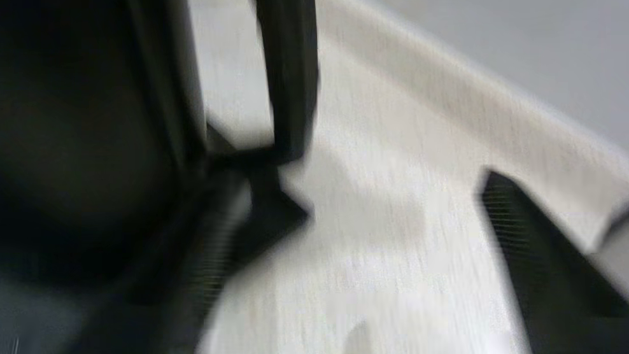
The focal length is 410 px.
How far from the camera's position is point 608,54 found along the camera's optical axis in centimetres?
27.3

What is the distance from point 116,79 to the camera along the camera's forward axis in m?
0.150

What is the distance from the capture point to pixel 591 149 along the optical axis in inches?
11.91

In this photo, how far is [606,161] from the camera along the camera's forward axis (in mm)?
295

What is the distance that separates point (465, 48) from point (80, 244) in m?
0.312

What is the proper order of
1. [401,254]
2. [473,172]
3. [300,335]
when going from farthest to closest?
1. [473,172]
2. [401,254]
3. [300,335]

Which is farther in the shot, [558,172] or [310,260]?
[558,172]

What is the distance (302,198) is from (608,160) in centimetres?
22.7

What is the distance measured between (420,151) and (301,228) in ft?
0.427

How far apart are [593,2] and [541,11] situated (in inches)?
1.29

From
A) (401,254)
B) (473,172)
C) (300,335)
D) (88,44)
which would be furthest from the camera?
(473,172)

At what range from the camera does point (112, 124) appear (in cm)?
16.0

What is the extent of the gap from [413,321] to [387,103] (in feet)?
0.656

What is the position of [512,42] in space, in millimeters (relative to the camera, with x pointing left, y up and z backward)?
(-152, 103, -315)

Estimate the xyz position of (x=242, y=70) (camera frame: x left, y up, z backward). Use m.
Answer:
(0.064, 0.094, -0.371)

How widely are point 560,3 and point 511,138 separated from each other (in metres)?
0.103

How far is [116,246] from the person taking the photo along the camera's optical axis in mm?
198

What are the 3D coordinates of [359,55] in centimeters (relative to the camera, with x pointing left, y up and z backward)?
(-4.3, 11.7, -39.9)

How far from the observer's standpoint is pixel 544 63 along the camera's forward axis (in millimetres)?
305

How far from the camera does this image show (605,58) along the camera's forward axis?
0.901ft

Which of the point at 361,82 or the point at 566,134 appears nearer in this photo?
the point at 566,134

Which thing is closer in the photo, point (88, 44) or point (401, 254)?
point (88, 44)

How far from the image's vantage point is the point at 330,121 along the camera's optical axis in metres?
0.348
